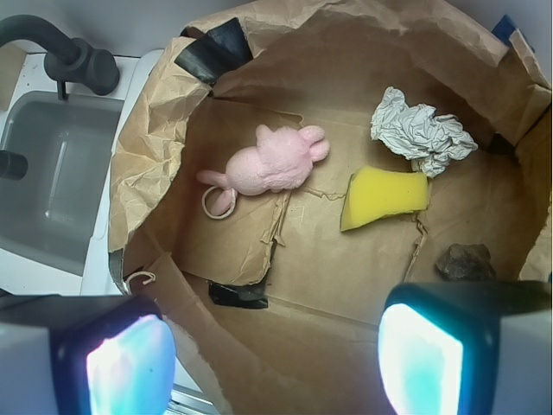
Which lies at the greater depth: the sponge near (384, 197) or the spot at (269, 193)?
the spot at (269, 193)
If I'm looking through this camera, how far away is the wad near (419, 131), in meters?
~0.180 m
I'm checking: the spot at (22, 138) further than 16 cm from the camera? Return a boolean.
true
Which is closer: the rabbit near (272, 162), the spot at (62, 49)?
the rabbit near (272, 162)
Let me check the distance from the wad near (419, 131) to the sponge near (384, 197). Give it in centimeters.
~4.8 cm
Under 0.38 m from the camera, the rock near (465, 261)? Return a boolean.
true
